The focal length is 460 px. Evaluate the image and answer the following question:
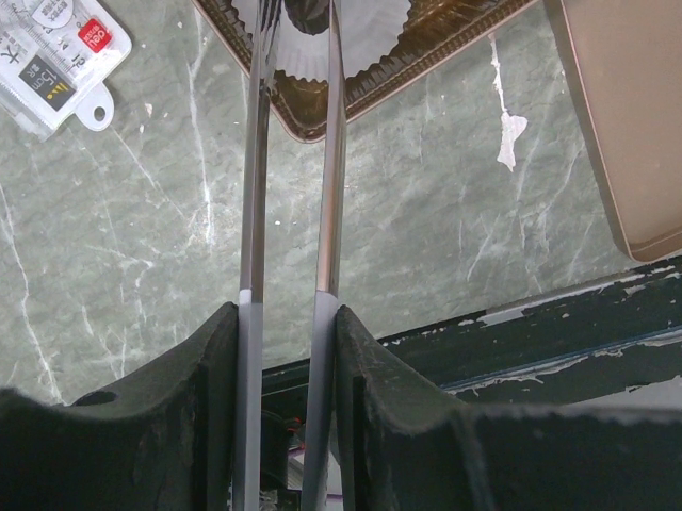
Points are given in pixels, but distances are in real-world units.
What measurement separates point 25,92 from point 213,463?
0.822 ft

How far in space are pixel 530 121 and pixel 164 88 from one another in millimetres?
212

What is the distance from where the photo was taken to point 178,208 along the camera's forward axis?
0.288 metres

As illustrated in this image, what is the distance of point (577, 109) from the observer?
10.87 inches

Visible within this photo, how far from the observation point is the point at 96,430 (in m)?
0.042

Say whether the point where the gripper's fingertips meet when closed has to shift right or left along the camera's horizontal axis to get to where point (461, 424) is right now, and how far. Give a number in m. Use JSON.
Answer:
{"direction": "right", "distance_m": 0.025}

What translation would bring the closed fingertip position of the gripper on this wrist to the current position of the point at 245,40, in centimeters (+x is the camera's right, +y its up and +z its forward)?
(-2.7, 11.6, 5.7)

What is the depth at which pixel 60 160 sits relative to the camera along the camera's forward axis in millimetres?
266

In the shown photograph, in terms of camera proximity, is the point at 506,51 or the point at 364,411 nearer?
the point at 364,411

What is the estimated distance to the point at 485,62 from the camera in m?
0.259

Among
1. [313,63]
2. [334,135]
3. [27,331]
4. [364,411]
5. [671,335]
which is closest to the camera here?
[364,411]

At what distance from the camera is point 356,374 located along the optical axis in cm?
8.9

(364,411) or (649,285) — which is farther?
(649,285)

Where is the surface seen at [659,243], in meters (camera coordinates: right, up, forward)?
(0.216, 0.008, 0.327)

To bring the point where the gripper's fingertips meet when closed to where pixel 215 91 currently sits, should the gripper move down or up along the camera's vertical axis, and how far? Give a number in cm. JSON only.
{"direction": "up", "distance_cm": 11.1}

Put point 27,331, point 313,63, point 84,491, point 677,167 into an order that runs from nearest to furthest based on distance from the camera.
point 84,491 → point 313,63 → point 677,167 → point 27,331

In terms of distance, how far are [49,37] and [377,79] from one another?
17.3 cm

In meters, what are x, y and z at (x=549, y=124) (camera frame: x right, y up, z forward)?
(0.123, 0.078, 0.280)

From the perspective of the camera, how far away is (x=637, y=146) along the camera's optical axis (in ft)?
0.955

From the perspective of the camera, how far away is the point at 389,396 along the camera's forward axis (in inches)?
3.07

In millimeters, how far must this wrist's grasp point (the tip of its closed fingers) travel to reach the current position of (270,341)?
209

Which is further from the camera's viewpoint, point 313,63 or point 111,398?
point 313,63

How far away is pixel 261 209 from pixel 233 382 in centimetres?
5.1

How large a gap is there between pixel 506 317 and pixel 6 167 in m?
0.353

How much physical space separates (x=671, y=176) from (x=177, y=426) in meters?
0.340

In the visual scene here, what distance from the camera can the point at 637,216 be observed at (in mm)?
316

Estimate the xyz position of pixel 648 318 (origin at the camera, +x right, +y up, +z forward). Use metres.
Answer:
(0.232, -0.048, 0.361)
